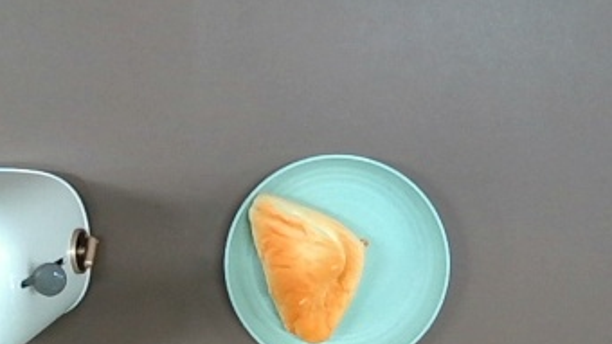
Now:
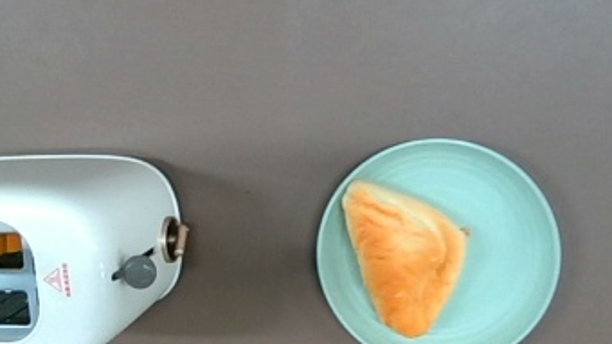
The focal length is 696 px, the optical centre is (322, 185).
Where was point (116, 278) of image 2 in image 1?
[25, 285]
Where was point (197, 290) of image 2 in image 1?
[105, 302]
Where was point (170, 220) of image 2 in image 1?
[79, 232]
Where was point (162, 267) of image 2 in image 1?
[72, 277]
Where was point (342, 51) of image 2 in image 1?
[250, 71]
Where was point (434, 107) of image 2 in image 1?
[335, 125]
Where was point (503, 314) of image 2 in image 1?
[399, 319]
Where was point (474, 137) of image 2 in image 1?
[372, 154]
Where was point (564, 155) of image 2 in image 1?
[453, 171]
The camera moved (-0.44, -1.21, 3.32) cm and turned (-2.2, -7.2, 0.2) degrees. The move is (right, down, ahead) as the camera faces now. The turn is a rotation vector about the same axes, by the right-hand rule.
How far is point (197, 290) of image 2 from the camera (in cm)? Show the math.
In image 1: (105, 302)
Lens distortion: small
Corrected for the turn = (105, 302) rotated by (2.2, 7.2, -0.2) degrees = (199, 272)
Shift in y = 272 - 290 = -18 px
Pixels from centre = 272 - 185 = 87 px
Depth = (focal length * move down - pixels from centre * move ahead) / shift = (696 * (-1.21) - 87 * 3.32) / (-18) = (-842.16 - 288.84) / (-18) = -1131 / (-18) = 62.8 cm
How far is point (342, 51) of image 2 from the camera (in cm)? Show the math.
In image 1: (250, 71)
Lens distortion: small
Corrected for the turn = (250, 71) rotated by (2.2, 7.2, -0.2) degrees = (337, 44)
Shift in y = 44 - 51 = -7 px, too small to triangulate
Estimated depth: about 57.7 cm
